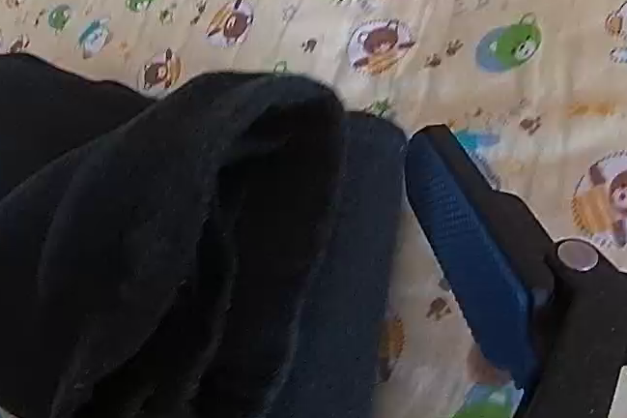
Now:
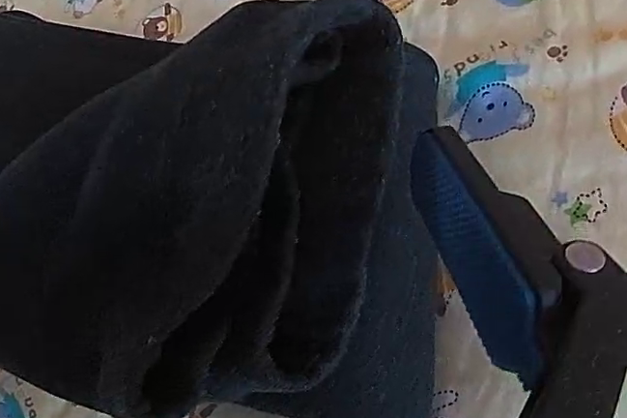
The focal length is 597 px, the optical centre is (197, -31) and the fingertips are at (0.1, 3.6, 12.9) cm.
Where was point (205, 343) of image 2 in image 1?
[134, 392]
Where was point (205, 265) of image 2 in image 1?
[136, 322]
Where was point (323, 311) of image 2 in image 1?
[253, 371]
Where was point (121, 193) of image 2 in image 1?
[76, 245]
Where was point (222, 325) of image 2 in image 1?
[150, 378]
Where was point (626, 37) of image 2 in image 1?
[602, 111]
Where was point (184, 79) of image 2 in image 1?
[137, 147]
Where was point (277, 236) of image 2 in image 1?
[210, 300]
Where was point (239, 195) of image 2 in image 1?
[169, 262]
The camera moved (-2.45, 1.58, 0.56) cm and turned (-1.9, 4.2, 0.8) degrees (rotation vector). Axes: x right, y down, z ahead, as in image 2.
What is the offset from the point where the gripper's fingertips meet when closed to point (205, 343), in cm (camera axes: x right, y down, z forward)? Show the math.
Match in image 1: (134, 392)
Lens distortion: too large to triangulate
Depth ~ 11.6 cm
Right of the camera ~ 0.2 cm
Down from the camera ~ 8.5 cm
Offset = (right, down, depth) - fingertips = (0.2, 8.5, 11.6) - (0.1, 3.6, 12.9) = (0.1, 4.9, -1.3) cm
Between the fingers? no
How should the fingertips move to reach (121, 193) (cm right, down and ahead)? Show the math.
Match in image 1: (76, 245)
Lens distortion: too large to triangulate
Depth ~ 14.4 cm
Right of the camera ~ -1.9 cm
Down from the camera ~ 5.7 cm
Offset = (right, down, depth) - fingertips = (-1.9, 5.7, 14.4) - (0.1, 3.6, 12.9) = (-2.0, 2.1, 1.5) cm
Between the fingers? no
